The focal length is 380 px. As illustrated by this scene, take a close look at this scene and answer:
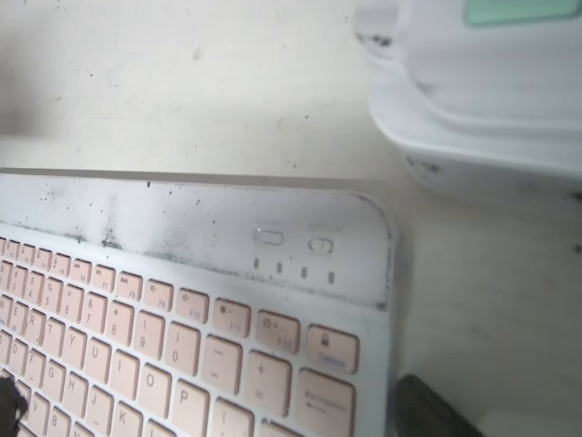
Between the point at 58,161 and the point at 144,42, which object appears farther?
the point at 58,161

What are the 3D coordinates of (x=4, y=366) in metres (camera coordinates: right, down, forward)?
(-0.150, 0.073, 0.180)

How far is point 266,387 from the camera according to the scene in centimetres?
11.9

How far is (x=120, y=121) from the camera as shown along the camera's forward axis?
16.1 centimetres

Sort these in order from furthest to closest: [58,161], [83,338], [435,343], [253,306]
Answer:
[58,161] > [83,338] > [253,306] > [435,343]

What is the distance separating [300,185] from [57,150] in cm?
14.4

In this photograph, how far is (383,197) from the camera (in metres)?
0.111

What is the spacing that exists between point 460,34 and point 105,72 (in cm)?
16.0

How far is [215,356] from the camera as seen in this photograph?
127 millimetres

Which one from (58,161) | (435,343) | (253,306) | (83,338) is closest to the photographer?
(435,343)

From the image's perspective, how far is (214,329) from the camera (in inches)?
5.04

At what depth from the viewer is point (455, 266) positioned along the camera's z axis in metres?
0.102

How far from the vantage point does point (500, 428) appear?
0.097 meters

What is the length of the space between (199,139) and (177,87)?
0.025 m

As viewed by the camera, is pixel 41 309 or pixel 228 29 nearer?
pixel 228 29

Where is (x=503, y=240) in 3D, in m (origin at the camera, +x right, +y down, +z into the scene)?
(0.045, 0.004, 0.098)

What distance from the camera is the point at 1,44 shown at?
8.92 inches

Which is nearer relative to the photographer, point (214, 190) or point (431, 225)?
point (431, 225)

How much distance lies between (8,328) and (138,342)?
0.330ft

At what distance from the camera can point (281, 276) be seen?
120 mm

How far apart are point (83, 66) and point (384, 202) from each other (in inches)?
6.47

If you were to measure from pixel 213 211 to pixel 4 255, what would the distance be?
0.149 metres

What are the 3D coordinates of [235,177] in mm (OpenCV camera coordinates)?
(-20, -14, 132)
